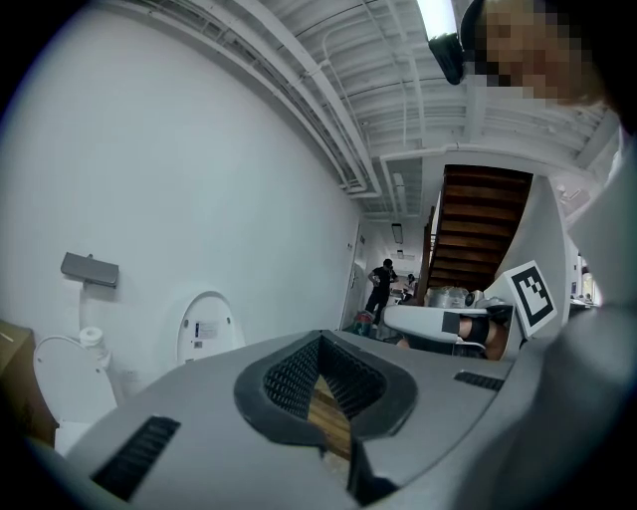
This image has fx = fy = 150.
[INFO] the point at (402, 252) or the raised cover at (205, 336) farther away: the point at (402, 252)
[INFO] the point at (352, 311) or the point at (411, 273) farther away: the point at (411, 273)
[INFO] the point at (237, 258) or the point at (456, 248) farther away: the point at (456, 248)
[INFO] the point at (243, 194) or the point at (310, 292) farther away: the point at (310, 292)
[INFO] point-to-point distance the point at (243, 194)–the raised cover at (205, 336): 0.93 m
